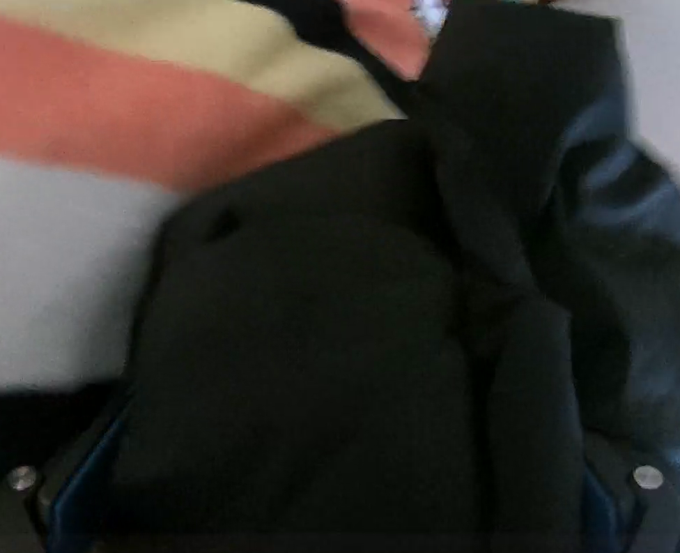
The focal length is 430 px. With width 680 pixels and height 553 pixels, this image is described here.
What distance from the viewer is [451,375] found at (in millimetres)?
78

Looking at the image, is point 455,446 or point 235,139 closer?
point 455,446

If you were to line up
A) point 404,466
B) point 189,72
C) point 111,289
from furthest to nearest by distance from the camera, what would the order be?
point 189,72
point 111,289
point 404,466

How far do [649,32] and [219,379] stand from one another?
1.676m

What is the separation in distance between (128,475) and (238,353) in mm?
37

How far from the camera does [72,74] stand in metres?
0.083

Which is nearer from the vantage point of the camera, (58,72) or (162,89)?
(58,72)

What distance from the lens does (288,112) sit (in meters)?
0.141

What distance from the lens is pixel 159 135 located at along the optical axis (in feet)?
0.334

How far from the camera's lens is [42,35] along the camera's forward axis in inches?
3.02

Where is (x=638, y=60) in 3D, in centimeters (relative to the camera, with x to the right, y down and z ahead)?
(100.9, -71.4, 104.4)

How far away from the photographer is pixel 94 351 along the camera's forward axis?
83mm

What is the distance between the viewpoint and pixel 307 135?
147 mm

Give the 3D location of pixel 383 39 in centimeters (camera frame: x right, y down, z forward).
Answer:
(2.6, -13.9, 22.4)

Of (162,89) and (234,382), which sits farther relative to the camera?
(162,89)

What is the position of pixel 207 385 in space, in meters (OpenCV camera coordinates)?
(-0.026, 0.021, 0.080)

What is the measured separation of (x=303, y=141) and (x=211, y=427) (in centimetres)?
10.4

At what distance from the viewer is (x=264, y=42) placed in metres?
0.137

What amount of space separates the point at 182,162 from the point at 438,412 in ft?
0.288

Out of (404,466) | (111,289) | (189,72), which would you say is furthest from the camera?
(189,72)

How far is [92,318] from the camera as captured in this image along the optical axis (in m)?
0.083

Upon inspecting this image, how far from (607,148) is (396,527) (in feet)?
0.398
